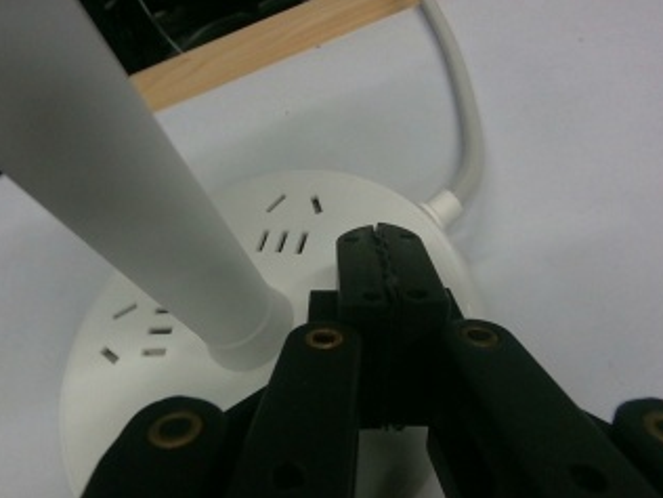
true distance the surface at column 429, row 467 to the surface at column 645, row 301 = 8.8 centimeters.
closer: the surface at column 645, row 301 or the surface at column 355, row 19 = The surface at column 645, row 301.
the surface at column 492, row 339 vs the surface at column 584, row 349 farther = The surface at column 584, row 349.
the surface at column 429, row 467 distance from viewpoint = 8.5 centimeters.
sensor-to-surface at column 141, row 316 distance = 13.4 centimeters.
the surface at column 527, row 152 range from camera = 17.0 centimeters.
